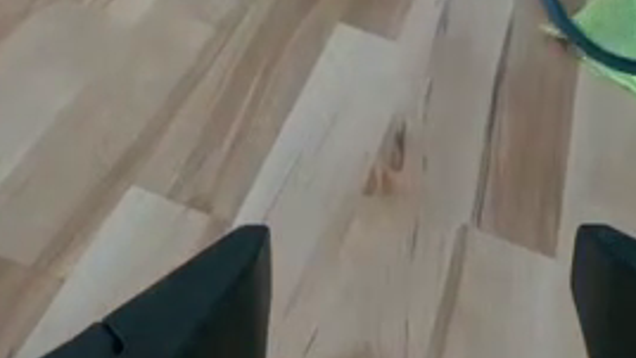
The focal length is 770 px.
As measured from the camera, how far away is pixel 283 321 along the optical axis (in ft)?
0.968

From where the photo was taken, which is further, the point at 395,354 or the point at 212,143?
the point at 212,143

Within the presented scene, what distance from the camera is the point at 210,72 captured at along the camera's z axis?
372 millimetres

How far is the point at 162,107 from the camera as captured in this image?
35.2 centimetres

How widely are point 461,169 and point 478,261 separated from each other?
5.1cm

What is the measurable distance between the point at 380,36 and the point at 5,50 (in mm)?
186

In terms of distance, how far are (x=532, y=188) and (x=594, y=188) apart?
33 millimetres

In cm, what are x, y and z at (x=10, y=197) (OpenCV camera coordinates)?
(-12.0, 0.7, 30.8)

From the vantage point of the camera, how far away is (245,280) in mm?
89

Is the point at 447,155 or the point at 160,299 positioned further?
the point at 447,155

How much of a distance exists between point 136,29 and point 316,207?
133mm

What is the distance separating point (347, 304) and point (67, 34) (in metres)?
0.188

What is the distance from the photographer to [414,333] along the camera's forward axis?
0.990 ft

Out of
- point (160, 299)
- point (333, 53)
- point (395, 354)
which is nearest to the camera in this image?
point (160, 299)

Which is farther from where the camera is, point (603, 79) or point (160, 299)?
point (603, 79)

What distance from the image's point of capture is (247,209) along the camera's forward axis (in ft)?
1.066

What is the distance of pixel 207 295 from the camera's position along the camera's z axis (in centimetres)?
8.2

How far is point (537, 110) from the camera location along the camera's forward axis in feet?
1.300

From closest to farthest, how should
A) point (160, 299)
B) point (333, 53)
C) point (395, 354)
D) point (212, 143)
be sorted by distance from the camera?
1. point (160, 299)
2. point (395, 354)
3. point (212, 143)
4. point (333, 53)

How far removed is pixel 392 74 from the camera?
39.4cm

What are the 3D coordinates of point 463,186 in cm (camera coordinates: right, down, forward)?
(6.8, 0.3, 35.3)

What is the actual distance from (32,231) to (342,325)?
124 mm

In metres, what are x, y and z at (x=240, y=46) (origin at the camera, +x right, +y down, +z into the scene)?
(-0.038, -0.067, 0.386)
